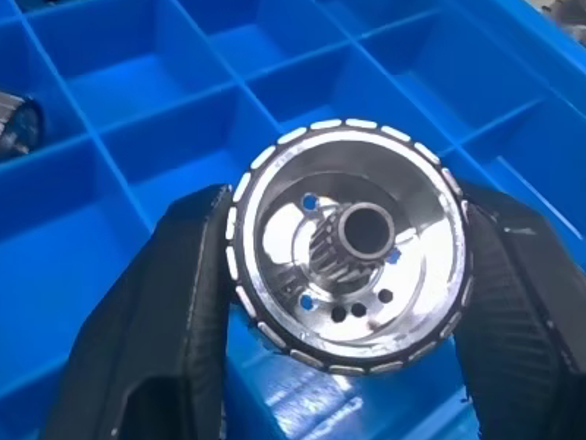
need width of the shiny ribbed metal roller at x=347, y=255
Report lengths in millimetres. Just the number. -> 36
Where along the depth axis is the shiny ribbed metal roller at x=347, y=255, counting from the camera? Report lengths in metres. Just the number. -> 0.086
